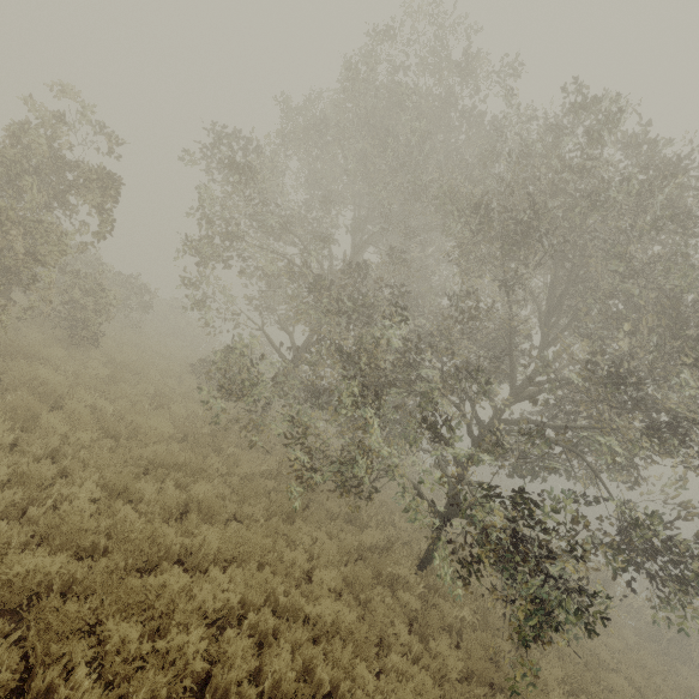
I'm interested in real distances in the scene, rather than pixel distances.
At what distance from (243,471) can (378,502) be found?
549cm

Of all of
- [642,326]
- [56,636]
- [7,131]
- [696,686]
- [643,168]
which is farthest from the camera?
[696,686]

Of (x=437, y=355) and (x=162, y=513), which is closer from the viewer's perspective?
(x=162, y=513)

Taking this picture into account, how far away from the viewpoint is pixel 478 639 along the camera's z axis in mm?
8140

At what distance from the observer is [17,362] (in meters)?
9.54

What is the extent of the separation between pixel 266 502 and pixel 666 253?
10192 millimetres

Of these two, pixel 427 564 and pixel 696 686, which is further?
pixel 696 686

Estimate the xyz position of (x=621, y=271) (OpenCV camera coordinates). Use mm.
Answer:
(5845, -1682, 8000)

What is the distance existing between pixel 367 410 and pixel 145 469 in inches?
206

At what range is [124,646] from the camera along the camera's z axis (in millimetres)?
4281

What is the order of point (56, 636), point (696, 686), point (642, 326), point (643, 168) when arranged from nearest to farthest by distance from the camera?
point (56, 636) < point (642, 326) < point (643, 168) < point (696, 686)

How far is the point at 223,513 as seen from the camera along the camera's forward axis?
8378mm

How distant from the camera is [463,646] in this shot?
7561 millimetres

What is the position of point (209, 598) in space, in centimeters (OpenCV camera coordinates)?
(-192, 343, 548)

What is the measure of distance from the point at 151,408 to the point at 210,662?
7794 millimetres

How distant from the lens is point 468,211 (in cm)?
929

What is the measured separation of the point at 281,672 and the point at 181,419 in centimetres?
813

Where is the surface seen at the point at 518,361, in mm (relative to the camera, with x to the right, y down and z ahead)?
(5872, 391, 13124)

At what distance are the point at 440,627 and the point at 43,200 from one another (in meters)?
13.6

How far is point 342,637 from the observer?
631 cm

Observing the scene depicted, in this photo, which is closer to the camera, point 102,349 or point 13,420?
point 13,420

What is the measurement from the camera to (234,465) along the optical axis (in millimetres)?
10958
